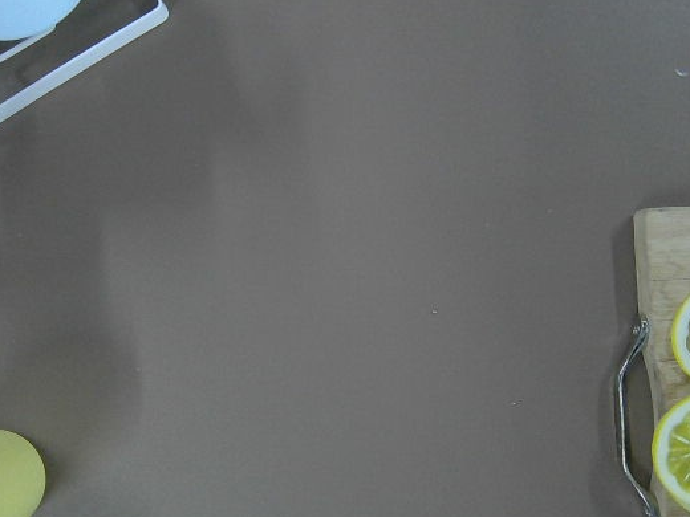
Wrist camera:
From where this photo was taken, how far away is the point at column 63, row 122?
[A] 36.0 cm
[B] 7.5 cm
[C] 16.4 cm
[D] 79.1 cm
[A] 36.0 cm
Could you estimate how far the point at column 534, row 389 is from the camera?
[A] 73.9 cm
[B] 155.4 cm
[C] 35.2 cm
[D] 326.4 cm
[C] 35.2 cm
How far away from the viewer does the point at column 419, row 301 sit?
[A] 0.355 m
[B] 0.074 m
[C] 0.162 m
[A] 0.355 m
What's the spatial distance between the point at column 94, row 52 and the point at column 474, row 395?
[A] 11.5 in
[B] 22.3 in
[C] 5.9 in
[A] 11.5 in
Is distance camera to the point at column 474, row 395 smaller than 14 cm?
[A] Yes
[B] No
[B] No
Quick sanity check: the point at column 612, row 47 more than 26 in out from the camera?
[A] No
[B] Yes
[A] No
